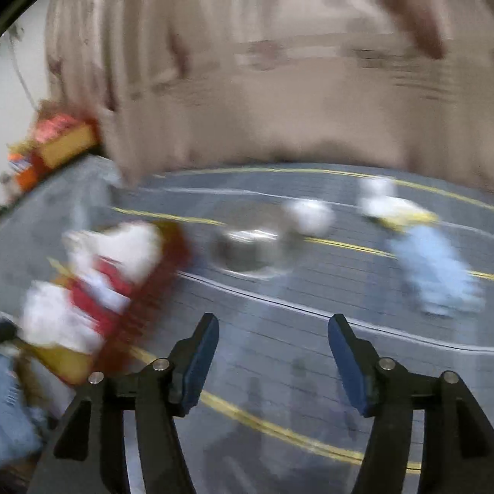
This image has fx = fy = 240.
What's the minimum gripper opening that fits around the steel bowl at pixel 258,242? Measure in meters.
0.105 m
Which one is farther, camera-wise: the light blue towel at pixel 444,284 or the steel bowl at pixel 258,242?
the steel bowl
